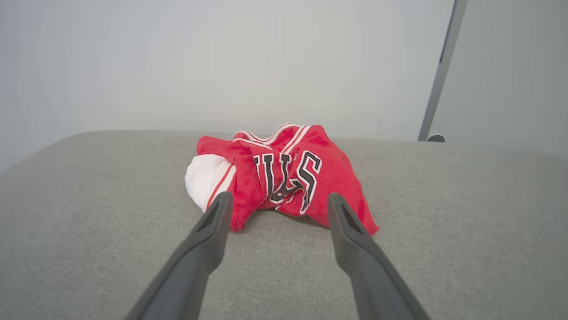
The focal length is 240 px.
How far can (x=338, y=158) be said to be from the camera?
0.272 meters

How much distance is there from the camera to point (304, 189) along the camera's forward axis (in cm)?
25.1

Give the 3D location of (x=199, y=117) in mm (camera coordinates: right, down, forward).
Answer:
(-256, -128, 719)

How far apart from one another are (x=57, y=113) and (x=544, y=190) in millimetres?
1273

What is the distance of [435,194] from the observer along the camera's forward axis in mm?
303

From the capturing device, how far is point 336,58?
0.573 m

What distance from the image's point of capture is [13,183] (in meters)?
0.400

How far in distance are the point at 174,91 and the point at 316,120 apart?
1.383 feet

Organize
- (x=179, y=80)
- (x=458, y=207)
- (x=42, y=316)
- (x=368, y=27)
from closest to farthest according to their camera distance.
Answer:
(x=42, y=316) → (x=458, y=207) → (x=368, y=27) → (x=179, y=80)

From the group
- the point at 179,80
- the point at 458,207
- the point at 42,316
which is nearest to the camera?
the point at 42,316

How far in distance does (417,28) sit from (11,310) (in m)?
0.764

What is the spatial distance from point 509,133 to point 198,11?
0.825 m

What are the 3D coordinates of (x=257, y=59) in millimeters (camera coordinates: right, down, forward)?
(-67, -255, 607)

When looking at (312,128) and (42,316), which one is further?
(312,128)

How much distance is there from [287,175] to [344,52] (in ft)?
1.378

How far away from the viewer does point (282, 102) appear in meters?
0.652

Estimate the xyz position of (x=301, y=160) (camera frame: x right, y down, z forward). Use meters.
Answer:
(0.018, 0.000, 0.256)

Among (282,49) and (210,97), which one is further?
(210,97)

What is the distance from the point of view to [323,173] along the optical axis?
0.817 ft

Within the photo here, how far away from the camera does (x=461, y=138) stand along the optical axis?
2.029ft

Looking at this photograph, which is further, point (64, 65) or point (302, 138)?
point (64, 65)

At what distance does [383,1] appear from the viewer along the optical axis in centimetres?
49.9

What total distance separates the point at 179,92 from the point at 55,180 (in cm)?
39.1
